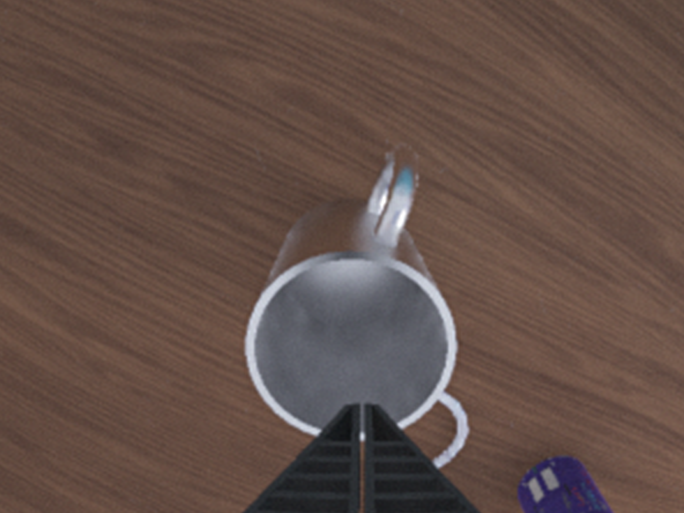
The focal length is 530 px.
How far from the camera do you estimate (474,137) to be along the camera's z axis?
0.277 meters

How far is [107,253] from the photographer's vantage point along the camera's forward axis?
0.295 m

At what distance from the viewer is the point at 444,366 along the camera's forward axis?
19.2 cm

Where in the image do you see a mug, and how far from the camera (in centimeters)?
[352, 313], 30.0 centimeters

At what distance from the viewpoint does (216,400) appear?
32.0 cm

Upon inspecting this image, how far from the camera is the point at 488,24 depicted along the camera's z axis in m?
0.261

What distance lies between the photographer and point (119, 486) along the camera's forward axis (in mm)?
341

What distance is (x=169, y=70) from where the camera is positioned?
268mm

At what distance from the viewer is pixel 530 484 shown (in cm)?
32.0
